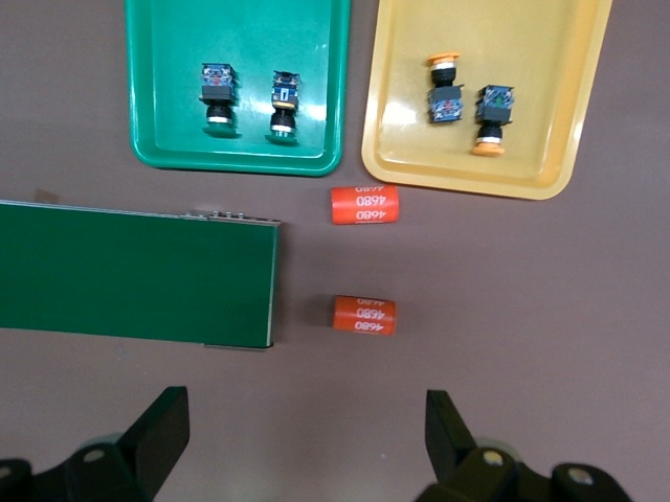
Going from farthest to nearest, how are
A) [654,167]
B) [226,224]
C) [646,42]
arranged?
[654,167] > [646,42] > [226,224]

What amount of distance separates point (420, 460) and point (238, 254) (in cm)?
42.2

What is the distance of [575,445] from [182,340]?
1.954ft

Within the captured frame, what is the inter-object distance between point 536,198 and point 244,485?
0.590 meters

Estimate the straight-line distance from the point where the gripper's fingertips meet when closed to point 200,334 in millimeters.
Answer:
355

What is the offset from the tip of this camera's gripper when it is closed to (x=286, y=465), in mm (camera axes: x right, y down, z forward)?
(-67, 263, 444)

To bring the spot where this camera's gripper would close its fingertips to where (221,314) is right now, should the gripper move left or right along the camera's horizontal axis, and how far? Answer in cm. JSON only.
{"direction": "left", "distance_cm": 12.7}

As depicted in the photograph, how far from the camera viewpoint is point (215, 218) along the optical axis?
465 millimetres

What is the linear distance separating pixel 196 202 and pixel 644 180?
0.590 metres

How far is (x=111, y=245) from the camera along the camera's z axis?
18.04 inches

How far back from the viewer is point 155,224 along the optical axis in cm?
45.6

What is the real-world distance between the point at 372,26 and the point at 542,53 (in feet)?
0.702

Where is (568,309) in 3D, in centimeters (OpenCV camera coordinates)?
(32.6, 7.9, 56.6)

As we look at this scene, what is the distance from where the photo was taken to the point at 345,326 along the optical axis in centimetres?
52.0

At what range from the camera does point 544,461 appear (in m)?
0.619

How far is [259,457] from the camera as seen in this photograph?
1.980ft

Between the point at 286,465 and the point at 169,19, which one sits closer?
the point at 169,19

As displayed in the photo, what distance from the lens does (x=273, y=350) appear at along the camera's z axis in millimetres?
567

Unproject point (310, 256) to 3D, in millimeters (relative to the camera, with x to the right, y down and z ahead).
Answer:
(-36, 5, 543)

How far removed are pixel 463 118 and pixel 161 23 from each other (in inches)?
15.11

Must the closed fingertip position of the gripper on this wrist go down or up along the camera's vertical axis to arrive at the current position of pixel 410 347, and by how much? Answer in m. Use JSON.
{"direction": "down", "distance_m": 0.075}

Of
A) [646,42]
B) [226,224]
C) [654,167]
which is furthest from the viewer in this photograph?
[654,167]

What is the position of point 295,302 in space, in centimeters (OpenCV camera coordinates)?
(-5.7, 6.8, 55.5)

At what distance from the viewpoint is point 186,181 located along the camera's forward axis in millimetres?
517

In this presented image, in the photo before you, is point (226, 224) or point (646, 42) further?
point (646, 42)

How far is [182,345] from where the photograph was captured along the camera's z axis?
56.2 centimetres

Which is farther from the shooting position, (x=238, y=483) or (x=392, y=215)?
(x=238, y=483)
